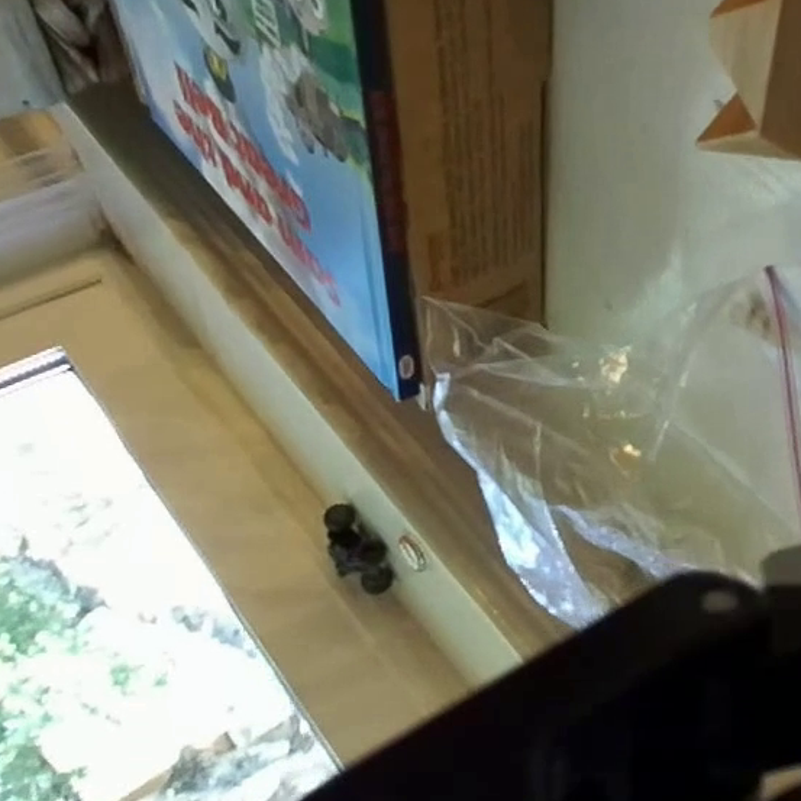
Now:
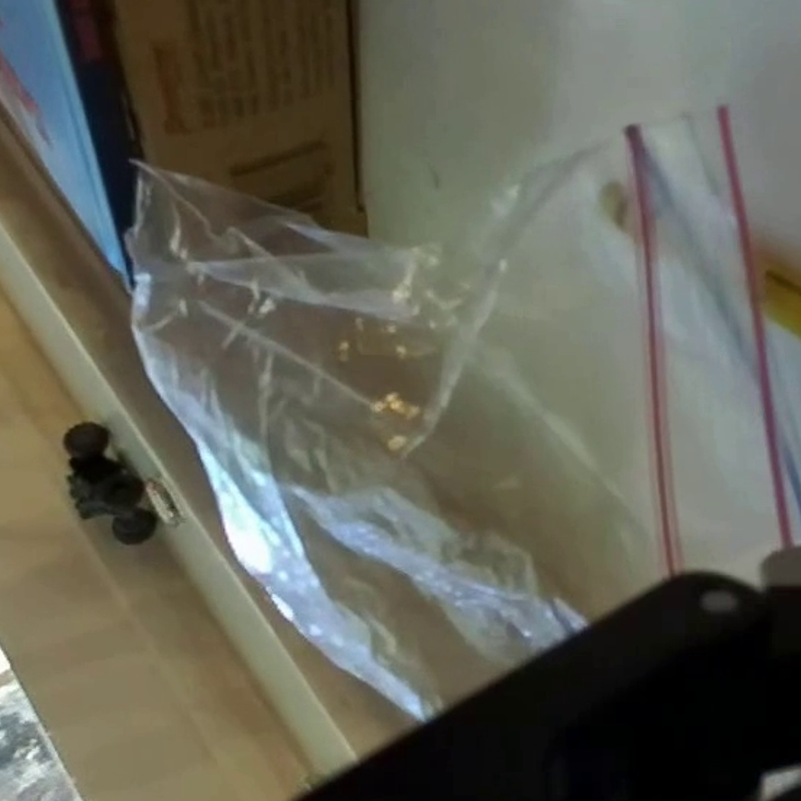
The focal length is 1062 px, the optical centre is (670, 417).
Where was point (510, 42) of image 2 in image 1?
[665, 215]
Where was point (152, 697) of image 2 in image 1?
[399, 711]
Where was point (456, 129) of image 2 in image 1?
[624, 270]
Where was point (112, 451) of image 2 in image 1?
[356, 524]
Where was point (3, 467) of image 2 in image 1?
[269, 545]
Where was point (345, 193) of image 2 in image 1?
[535, 318]
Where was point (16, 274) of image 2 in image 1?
[278, 398]
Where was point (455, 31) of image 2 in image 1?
[624, 208]
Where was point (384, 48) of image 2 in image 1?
[568, 219]
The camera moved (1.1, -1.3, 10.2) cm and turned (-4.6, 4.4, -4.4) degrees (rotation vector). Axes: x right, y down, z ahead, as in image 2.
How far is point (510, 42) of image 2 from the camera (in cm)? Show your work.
In image 1: (665, 215)
Lens distortion: small
With the camera's turn undone = (665, 215) rotated by (4.6, -4.4, 4.4) degrees = (602, 121)
Disparity in x = 602 - 510 = 92 px
Pixels from centre = 602 - 670 = -68 px
Depth = (focal length * move right - pixels from centre * move ahead) / disparity = (1062 * 1.1 - (-68) * 10.2) / 92 = (1168.2 - (-693.6)) / 92 = 1861.8 / 92 = 20.2 cm
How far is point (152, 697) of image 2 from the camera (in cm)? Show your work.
In image 1: (399, 711)
Lens distortion: small
With the camera's turn undone = (399, 711) rotated by (4.6, -4.4, 4.4) degrees = (297, 602)
Disparity in x = 297 - 152 = 145 px
Pixels from centre = 297 - 670 = -373 px
Depth = (focal length * move right - pixels from centre * move ahead) / disparity = (1062 * 1.1 - (-373) * 10.2) / 145 = (1168.2 - (-3804.6)) / 145 = 4972.8 / 145 = 34.3 cm
